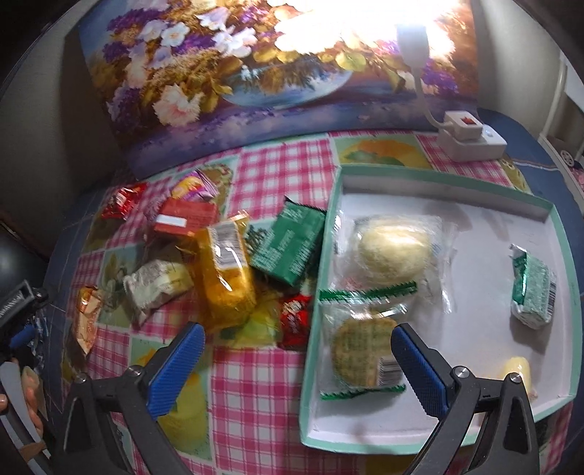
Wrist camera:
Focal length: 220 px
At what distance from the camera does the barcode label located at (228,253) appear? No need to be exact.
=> 16 centimeters
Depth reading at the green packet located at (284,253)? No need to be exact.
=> 18 centimeters
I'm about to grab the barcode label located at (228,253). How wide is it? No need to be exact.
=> 2 centimeters
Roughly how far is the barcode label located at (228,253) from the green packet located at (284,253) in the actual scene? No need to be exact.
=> 4 centimeters
